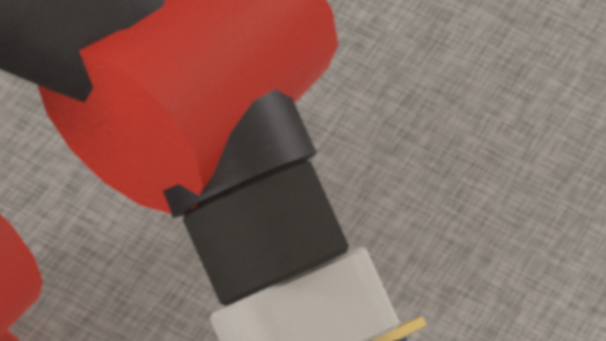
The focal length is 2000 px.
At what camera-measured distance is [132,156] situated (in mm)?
1017

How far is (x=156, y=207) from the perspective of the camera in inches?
40.83

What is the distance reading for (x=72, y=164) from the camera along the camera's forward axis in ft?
4.921

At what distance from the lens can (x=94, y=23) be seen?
0.976 meters

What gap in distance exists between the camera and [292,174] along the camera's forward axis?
1007 mm
